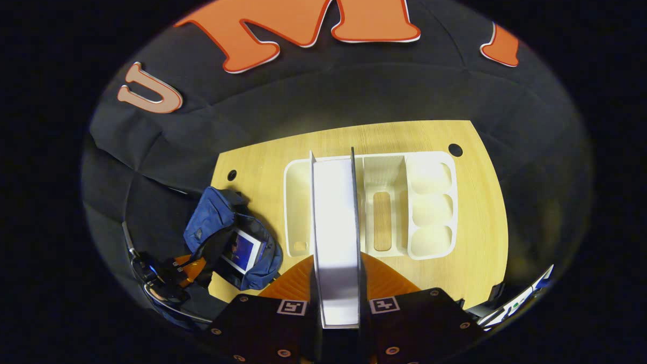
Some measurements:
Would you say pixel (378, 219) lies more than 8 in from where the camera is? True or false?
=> True
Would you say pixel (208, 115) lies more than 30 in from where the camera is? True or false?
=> False
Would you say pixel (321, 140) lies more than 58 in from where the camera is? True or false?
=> False
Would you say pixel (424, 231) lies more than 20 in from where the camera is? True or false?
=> False
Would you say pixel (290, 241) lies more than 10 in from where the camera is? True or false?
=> True
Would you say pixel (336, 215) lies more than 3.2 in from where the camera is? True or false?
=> True
